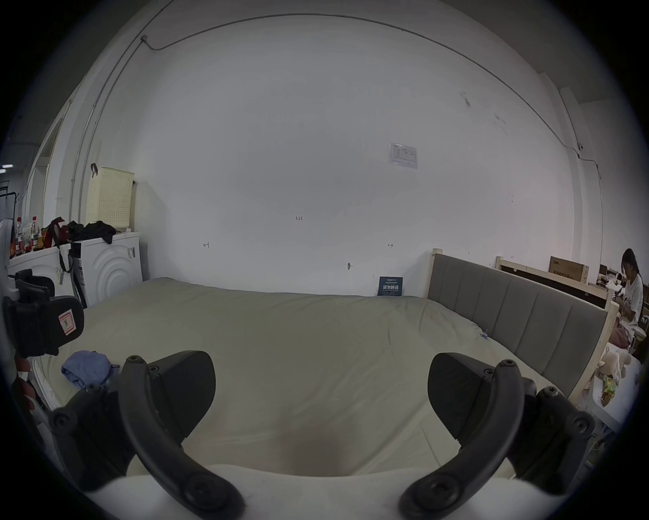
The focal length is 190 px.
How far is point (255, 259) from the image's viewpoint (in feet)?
3.899

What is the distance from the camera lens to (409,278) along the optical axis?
127.6cm

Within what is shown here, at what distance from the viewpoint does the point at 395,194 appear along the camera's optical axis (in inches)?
46.33

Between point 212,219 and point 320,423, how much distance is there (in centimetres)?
126.6

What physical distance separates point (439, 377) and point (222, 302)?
3.364 feet

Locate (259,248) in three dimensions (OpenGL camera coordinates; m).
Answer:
(-0.413, 0.077, -1.180)

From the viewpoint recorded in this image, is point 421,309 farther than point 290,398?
Yes

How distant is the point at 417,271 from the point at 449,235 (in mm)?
381

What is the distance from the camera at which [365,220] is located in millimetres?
1195

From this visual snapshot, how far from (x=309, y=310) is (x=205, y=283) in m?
0.828

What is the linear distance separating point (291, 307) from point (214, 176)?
99.9 cm

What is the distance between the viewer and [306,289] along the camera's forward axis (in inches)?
48.83

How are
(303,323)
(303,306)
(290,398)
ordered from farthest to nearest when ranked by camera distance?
(303,306), (303,323), (290,398)

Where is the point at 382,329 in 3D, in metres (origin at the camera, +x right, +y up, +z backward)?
(0.247, -0.294, -0.759)

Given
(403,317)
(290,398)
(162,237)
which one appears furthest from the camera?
(162,237)

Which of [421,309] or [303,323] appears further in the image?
[421,309]

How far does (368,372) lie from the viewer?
0.506 metres

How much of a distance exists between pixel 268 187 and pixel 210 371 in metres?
1.204

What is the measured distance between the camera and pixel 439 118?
107.7cm

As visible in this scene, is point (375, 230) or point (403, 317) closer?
point (403, 317)

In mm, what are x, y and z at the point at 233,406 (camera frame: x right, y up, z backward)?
(-214, -343, -334)

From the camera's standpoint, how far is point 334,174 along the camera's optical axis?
3.724 feet

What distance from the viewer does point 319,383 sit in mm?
457
